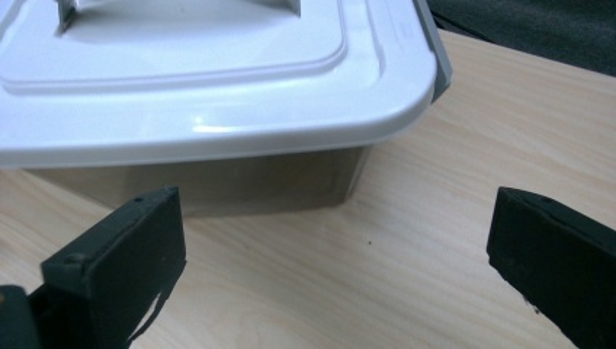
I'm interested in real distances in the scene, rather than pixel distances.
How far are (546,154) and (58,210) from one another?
0.408 meters

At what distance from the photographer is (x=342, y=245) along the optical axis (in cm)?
23.3

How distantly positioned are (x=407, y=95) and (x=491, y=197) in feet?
0.537

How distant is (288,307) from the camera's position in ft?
0.706

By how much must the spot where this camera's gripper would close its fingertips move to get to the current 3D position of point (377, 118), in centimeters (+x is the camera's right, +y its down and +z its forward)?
(1.9, -2.8, 1.2)

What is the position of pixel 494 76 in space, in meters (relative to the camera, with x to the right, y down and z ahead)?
(0.183, -0.096, 0.307)

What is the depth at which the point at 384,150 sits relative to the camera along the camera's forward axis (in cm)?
27.1

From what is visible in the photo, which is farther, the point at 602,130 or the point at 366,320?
the point at 602,130

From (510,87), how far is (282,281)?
10.78 inches

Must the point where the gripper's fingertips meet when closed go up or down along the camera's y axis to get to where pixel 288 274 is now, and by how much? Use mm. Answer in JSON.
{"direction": "down", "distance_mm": 65}

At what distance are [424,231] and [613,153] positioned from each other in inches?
6.98

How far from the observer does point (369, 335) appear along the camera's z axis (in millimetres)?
204

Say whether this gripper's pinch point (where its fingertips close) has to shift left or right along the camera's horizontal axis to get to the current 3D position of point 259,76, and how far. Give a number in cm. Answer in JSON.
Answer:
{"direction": "left", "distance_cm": 3.0}

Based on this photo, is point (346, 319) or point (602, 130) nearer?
point (346, 319)

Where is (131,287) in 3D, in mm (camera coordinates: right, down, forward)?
(-34, 22, 61)

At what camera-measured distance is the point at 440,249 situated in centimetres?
22.8

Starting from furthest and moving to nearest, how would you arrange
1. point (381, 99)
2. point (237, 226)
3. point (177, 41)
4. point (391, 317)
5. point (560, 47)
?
point (560, 47) > point (237, 226) > point (391, 317) > point (177, 41) > point (381, 99)

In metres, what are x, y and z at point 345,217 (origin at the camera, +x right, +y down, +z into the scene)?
(0.029, 0.033, 0.243)

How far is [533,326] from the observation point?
0.661 ft

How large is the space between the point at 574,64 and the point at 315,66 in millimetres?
1453

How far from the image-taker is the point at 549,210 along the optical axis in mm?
70

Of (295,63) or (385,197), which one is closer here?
(295,63)

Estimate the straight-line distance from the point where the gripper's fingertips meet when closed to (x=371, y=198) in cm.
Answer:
14.4

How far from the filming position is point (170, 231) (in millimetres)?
74

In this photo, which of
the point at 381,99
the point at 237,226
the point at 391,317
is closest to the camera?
the point at 381,99

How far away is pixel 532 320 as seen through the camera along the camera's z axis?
0.666 ft

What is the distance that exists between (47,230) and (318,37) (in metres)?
0.261
